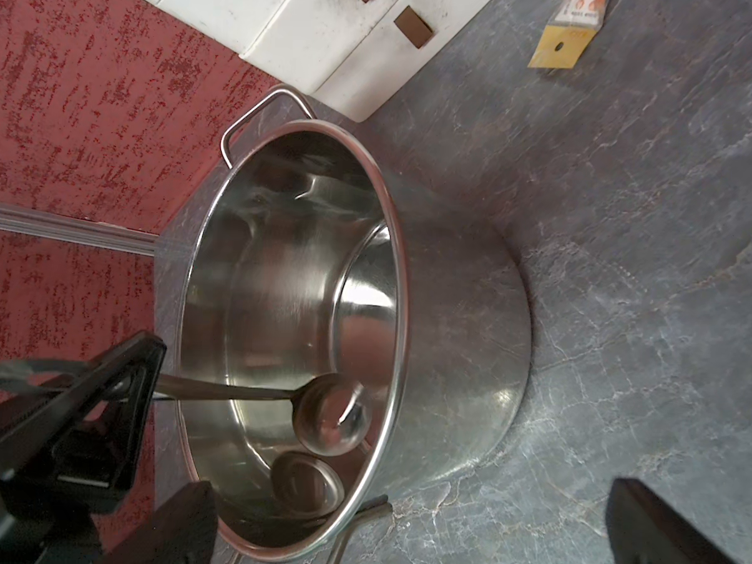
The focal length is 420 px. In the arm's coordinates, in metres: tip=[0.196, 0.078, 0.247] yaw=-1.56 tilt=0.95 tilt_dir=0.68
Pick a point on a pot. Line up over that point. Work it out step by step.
Pot: at (461, 322)
Going straight down, the gripper lands at: (651, 420)
Offset right in the picture: about -0.067 m
Offset up in the picture: about 0.054 m
Picture right, in the arm's axes = (cos(yaw), sin(yaw)) = (cos(-1.56), sin(-1.56)) = (0.011, -1.000)
Picture up, in the arm's axes = (-sin(yaw), cos(yaw)) = (1.000, 0.011)
Move = offset right * picture right + offset up * picture up = -0.067 * (0.011, -1.000) + 0.054 * (1.000, 0.011) = (0.053, 0.068) m
New position = tip + move = (0.196, 0.078) + (0.053, 0.068) = (0.249, 0.146) m
Length of the move = sqrt(0.053^2 + 0.068^2) = 0.086 m
Lined up already (within 0.02 m)? 0.086 >= 0.02, so no
